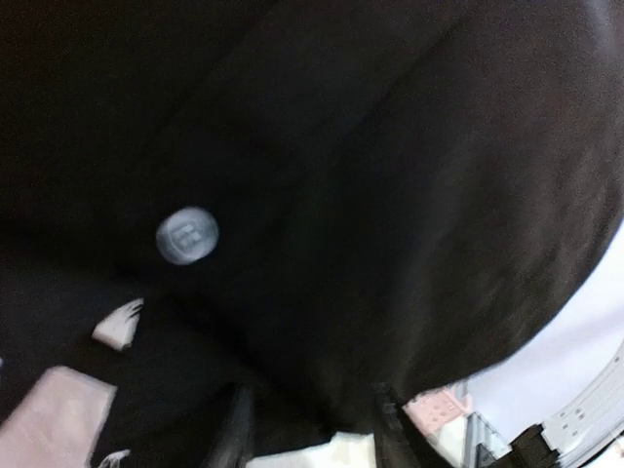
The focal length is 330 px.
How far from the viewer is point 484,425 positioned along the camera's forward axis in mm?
548

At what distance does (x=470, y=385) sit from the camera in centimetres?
58.7

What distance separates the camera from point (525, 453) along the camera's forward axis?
1.111ft

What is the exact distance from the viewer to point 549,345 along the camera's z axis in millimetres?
526

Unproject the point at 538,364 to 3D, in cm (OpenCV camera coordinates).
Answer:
(47.3, 27.9, 53.5)

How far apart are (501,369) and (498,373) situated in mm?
12

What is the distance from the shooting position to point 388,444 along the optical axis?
7.3cm

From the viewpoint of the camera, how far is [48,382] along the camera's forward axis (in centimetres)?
16.9

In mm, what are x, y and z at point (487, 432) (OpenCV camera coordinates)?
(370, 422, 532)

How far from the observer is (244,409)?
8.7 centimetres

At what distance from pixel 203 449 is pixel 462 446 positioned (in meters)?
0.575

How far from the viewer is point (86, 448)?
0.154 metres

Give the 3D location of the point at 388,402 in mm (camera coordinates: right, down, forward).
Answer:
(21, 47, 80)

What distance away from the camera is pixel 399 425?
0.226 feet

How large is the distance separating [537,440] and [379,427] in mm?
460
